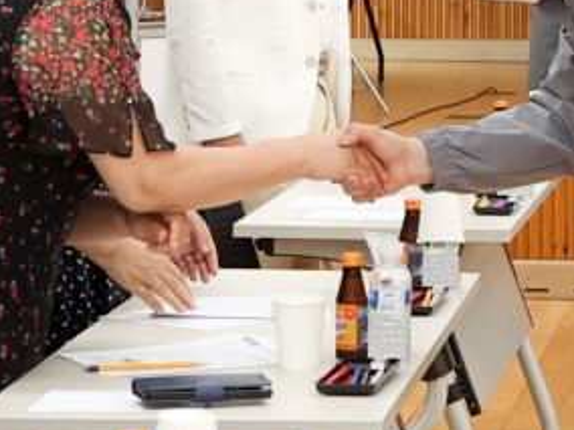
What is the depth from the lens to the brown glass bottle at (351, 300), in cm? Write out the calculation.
Opposite edges: (351, 252), (351, 360)
Actual size parallel to the image plane ≈ 15.2 cm
Apparent size = 360 - 252 = 108 px
Focal length ≈ 2100 px
Depth = focal length × actual size / apparent size = 2100 × 15.2 / 108 = 295.6 cm
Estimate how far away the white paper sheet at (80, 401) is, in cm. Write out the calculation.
Opposite edges: (28, 409), (146, 409)
Actual size parallel to the image plane ≈ 15.0 cm
Apparent size = 146 - 28 = 118 px
Depth = focal length × actual size / apparent size = 2100 × 15.0 / 118 = 266.9 cm
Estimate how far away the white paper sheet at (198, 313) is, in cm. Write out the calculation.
Opposite edges: (112, 312), (272, 307)
Actual size parallel to the image plane ≈ 25.4 cm
Apparent size = √((272 - 112)² + (312 - 307)²) = 160 px
Depth = focal length × actual size / apparent size = 2100 × 25.4 / 160 = 333.4 cm
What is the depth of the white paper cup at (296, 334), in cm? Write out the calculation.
Opposite edges: (299, 295), (299, 373)
Actual size parallel to the image plane ≈ 10.8 cm
Apparent size = 373 - 295 = 78 px
Depth = focal length × actual size / apparent size = 2100 × 10.8 / 78 = 290.8 cm
